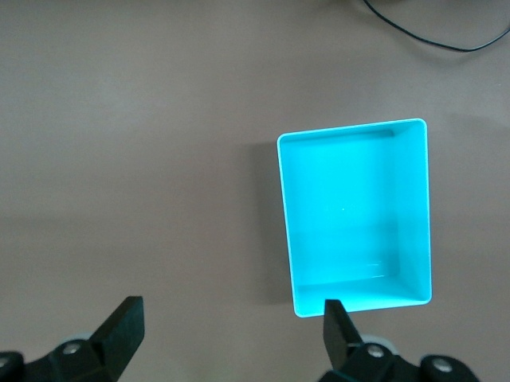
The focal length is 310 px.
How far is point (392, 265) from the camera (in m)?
0.63
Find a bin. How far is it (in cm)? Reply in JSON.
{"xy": [355, 215], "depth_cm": 61.5}
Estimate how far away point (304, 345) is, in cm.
65.9
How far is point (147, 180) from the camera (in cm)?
60.7
